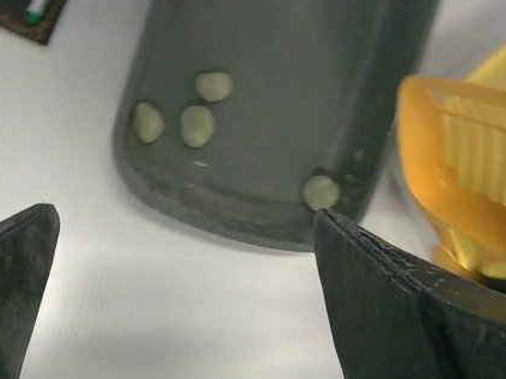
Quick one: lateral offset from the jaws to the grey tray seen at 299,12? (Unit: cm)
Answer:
I'd say 9.3 cm to the right.
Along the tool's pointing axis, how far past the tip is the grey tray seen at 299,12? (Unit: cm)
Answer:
About 33.4 cm along the axis.
